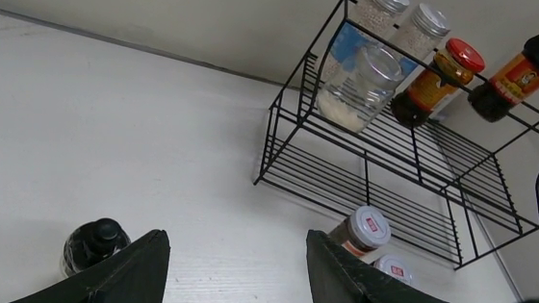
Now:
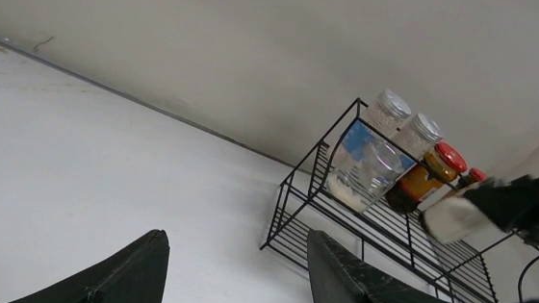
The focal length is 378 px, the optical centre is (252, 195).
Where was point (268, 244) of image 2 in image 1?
[261, 178]
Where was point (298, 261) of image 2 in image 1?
[297, 191]
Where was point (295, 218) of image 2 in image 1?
[289, 144]
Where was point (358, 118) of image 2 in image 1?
[346, 20]
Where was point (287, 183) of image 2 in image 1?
[276, 105]
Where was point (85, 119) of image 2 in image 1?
[34, 68]
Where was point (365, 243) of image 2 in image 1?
[368, 162]
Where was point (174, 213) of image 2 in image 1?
[154, 160]
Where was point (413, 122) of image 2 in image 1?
[414, 16]
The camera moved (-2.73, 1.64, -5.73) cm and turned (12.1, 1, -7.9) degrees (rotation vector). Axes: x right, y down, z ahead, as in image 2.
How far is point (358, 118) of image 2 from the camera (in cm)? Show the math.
Match in image 1: (346, 20)
Lens distortion: small
Corrected for the turn = (346, 20) rotated by (-12.1, -1, 7.9) degrees = (349, 123)
Disparity in x = 349 - 358 = -9 px, too small to triangulate
Estimated depth ≈ 59.3 cm
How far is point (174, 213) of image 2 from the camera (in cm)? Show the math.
Match in image 1: (154, 160)
Lens distortion: small
Corrected for the turn = (154, 160) rotated by (-12.1, -1, 7.9) degrees = (147, 226)
Disparity in x = 147 - 174 = -27 px
Pixels from centre = 147 - 252 = -105 px
Depth = (focal length * move right - pixels from centre * move ahead) / disparity = (378 * (-2.73) - (-105) * (-5.73)) / (-27) = (-1031.94 - 601.65) / (-27) = -1633.59 / (-27) = 60.5 cm
